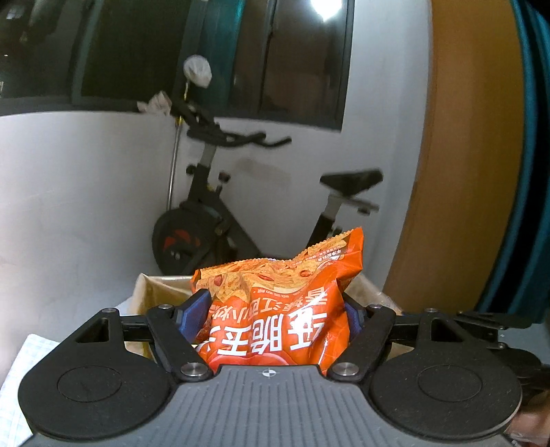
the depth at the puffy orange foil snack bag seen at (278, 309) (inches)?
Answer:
4.3in
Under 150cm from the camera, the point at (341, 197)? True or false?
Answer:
true
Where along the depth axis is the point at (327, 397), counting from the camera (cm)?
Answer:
4.9cm
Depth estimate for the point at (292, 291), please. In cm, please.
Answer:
11.7cm
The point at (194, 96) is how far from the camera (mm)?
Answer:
1369mm
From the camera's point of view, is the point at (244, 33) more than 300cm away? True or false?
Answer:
false
